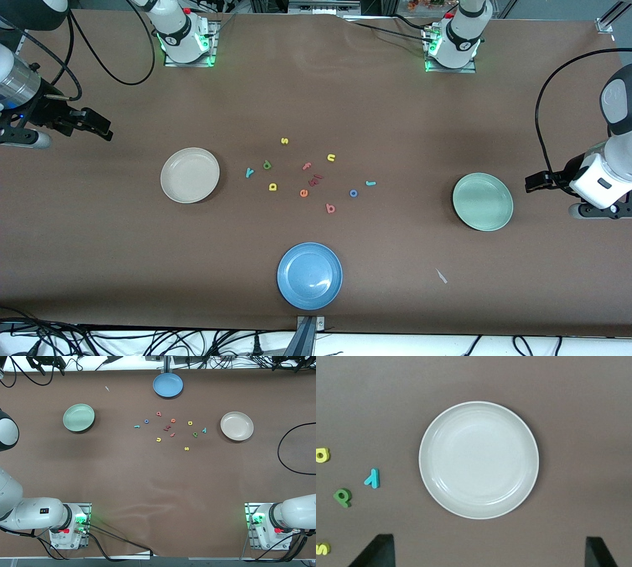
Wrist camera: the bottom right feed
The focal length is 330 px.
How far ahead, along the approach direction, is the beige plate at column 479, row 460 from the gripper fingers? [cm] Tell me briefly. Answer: Estimated 38.7 centimetres.
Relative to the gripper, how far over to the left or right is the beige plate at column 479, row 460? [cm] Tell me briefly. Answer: Probably 4.4 centimetres to the left.
